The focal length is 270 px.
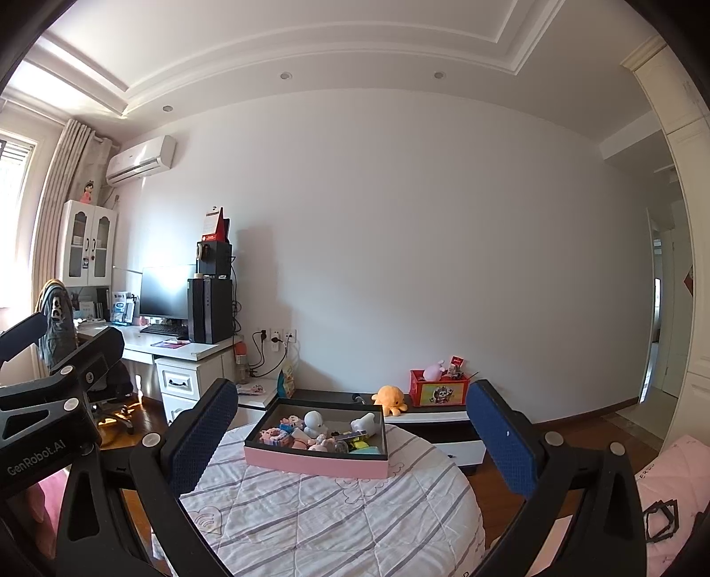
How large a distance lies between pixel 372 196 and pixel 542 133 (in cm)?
169.6

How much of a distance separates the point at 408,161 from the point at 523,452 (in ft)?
6.247

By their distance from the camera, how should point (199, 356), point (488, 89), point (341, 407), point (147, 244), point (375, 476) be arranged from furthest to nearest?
1. point (147, 244)
2. point (488, 89)
3. point (199, 356)
4. point (341, 407)
5. point (375, 476)

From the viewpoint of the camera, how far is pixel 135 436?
1330 mm

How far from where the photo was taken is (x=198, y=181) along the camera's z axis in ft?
5.638

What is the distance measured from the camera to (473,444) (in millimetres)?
1271

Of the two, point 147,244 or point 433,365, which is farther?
point 147,244

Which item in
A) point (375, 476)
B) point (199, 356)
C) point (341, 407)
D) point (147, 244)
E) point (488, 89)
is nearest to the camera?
point (375, 476)

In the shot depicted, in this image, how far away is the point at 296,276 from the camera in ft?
5.561

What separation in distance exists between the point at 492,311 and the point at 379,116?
5.218ft

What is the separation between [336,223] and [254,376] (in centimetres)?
112.6

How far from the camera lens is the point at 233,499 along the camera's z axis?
344mm

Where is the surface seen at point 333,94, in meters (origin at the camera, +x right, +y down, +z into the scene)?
(-0.128, -1.603, 1.645)

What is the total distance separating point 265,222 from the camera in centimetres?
169.8

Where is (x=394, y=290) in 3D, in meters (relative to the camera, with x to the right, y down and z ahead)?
(0.271, -0.081, 1.671)

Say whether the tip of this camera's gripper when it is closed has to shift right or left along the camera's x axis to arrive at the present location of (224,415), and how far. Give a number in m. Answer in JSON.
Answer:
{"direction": "left", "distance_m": 0.053}

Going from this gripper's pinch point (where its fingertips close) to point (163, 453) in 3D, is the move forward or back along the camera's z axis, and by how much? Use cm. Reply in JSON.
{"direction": "back", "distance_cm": 6.9}

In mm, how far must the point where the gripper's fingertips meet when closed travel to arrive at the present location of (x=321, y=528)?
355

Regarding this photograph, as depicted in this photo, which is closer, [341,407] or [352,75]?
[341,407]

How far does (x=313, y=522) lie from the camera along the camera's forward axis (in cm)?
32.2

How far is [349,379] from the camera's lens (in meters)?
1.696

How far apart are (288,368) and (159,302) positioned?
1.043 metres

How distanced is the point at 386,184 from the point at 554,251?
4.416 ft

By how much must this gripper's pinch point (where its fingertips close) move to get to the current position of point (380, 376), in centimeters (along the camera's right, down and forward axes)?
(19.4, 42.0, 155.7)

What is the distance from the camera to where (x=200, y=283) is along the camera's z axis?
136.5 centimetres

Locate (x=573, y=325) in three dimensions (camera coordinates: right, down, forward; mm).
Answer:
(1754, 168, 1609)

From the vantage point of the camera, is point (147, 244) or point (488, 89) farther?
point (147, 244)
